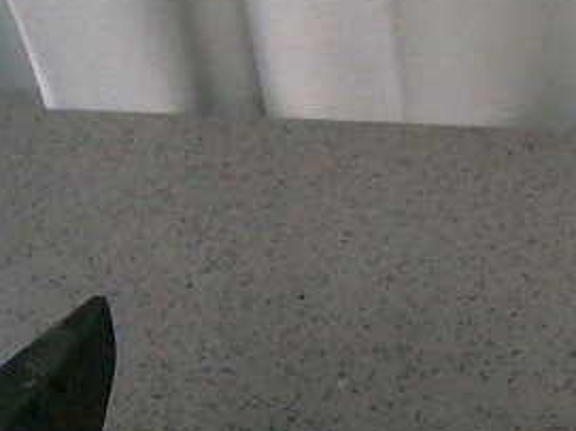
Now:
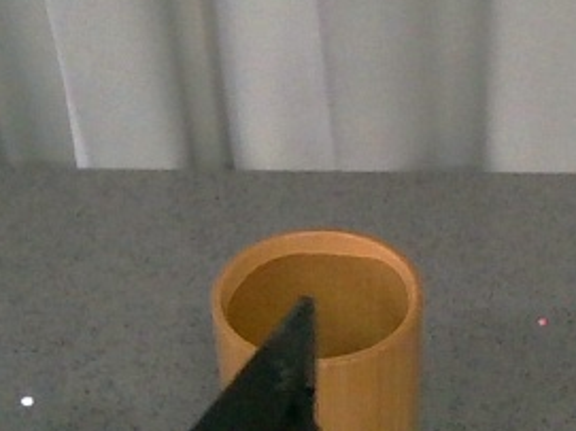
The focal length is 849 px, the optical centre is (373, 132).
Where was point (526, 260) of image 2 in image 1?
out of view
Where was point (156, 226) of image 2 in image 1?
[131, 212]
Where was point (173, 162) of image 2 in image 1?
[173, 106]
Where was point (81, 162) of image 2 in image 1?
[50, 103]
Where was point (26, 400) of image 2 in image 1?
out of view
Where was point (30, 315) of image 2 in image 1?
out of view
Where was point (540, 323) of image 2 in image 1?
out of view
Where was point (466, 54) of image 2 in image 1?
out of view
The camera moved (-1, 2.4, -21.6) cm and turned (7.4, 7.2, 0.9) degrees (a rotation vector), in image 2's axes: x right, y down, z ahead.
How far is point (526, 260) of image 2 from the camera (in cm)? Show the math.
In image 1: out of view, so can't triangulate
Depth: about 54.8 cm
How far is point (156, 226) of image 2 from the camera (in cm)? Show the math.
In image 1: (131, 212)
Lens distortion: small
With the camera's turn undone = (131, 212) rotated by (-7.4, -7.2, -0.9) degrees = (6, 336)
Shift in x = 6 - 156 = -150 px
Pixels from centre = 6 - 373 = -367 px
Depth = (focal length * move right - pixels from centre * move ahead) / shift = (849 * (-1) - (-367) * (-21.6)) / (-150) = (-849 - 7927.2) / (-150) = -8776.2 / (-150) = 58.5 cm
